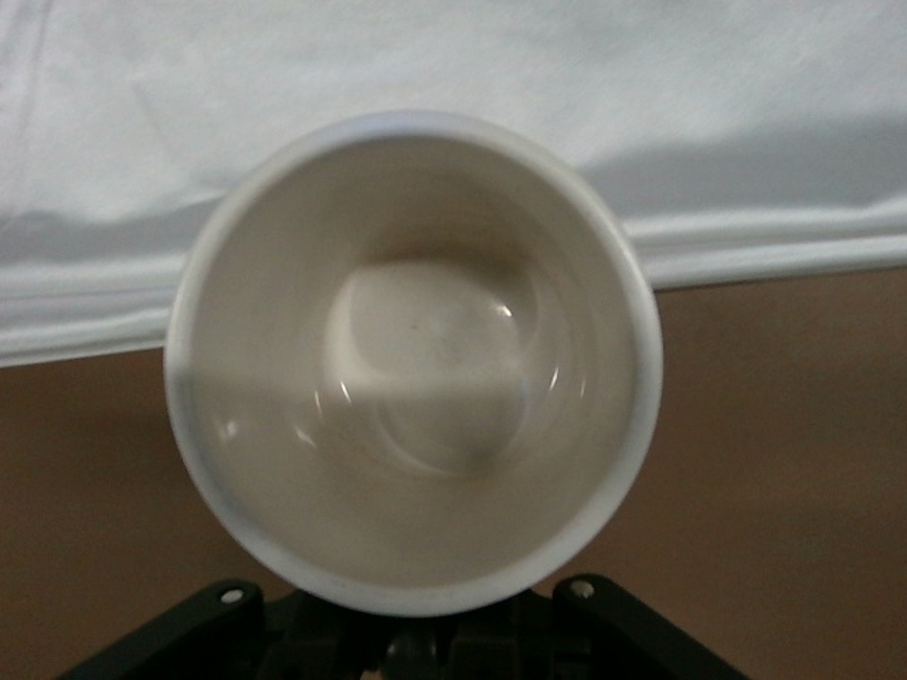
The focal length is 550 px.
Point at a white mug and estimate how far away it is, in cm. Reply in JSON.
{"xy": [414, 360], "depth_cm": 16.7}
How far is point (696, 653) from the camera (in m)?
0.095
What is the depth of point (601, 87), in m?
0.209
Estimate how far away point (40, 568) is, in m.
0.245
